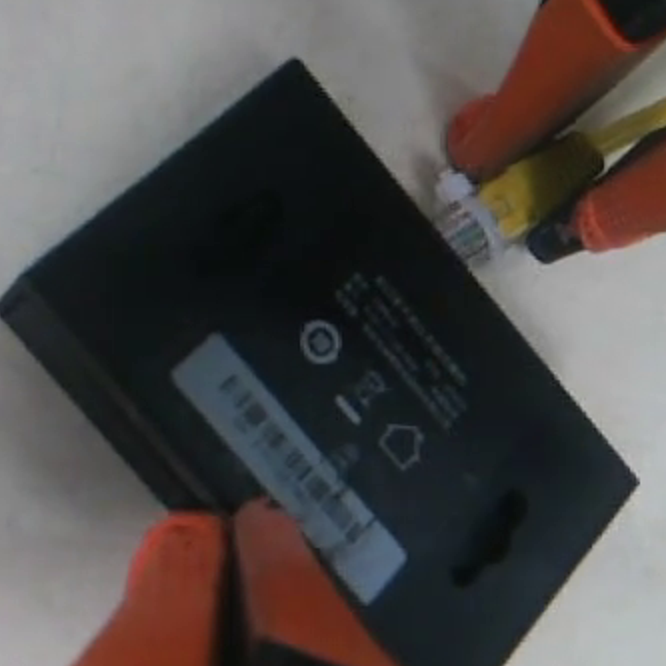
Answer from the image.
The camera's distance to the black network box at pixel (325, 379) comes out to 130 mm.
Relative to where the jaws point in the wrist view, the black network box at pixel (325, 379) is 18 mm up.
